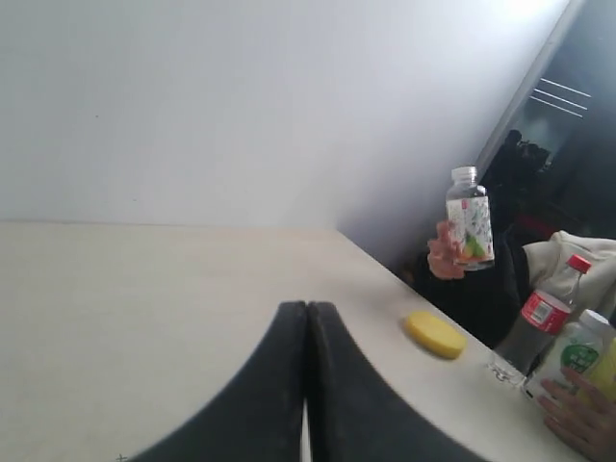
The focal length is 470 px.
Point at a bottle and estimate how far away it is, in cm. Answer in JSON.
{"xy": [469, 225], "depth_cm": 74.6}
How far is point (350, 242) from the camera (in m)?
1.121
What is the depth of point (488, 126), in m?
1.386
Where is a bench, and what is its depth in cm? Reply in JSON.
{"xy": [144, 297], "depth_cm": 60.8}
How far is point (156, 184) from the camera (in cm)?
75.0
